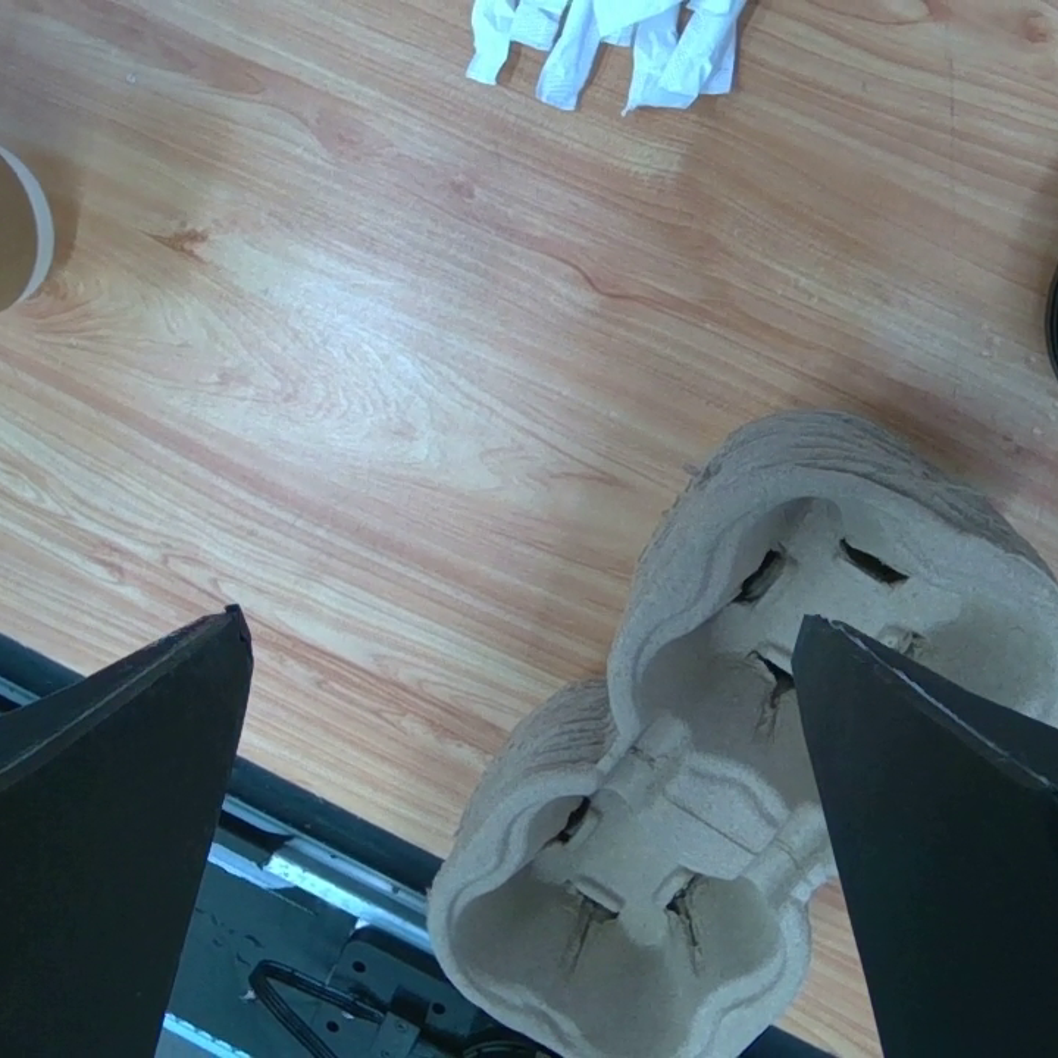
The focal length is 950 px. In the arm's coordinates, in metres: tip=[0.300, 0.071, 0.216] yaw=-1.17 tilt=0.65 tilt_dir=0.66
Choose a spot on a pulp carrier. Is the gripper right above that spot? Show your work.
Pulp carrier: at (764, 751)
Going straight down, the gripper lands at: (636, 433)
Gap right in the image ≈ 0.046 m
Gap up in the image ≈ -0.075 m
Image right, in the arm's axes = (cos(yaw), sin(yaw)) = (cos(-1.17), sin(-1.17)) = (0.390, -0.921)
Image up, in the arm's axes = (-sin(yaw), cos(yaw)) = (0.921, 0.390)
Move = gap right * image right + gap up * image up = 0.046 * (0.390, -0.921) + (-0.075) * (0.921, 0.390) = (-0.051, -0.072) m
New position = tip + move = (0.300, 0.071) + (-0.051, -0.072) = (0.249, -0.001) m
Length of the move = sqrt((-0.051)^2 + (-0.072)^2) = 0.088 m
Lined up (within 0.02 m)? 0.088 >= 0.02, so no
